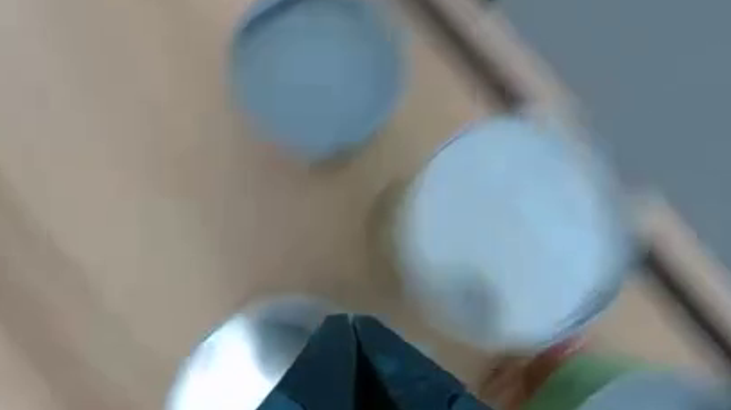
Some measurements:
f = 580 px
**Depth to the point at (x=717, y=176), please. Answer in meters. Roughly is fine.**
1.24 m

**The point at (x=608, y=38) closer than 0.55 m to the lens? (yes/no)**
no

**How far away from the viewer does the point at (x=332, y=99) sit? Answer in meters. Roughly is fine.**
0.22 m

**Distance of the point at (x=124, y=222) from the lens? Answer in meters. Roughly is fine.**
0.26 m

**the camera and the point at (x=110, y=93) more than 0.5 m apart? (yes/no)**
no

**Tell me how far into the scene the point at (x=228, y=92) sits, measured from the camera. Answer in meters. Roughly is fine.**
0.27 m

**Length of the straight line joining the point at (x=470, y=401) and the point at (x=717, y=176)? Answer in meters. Roughly is fine.**
1.35 m

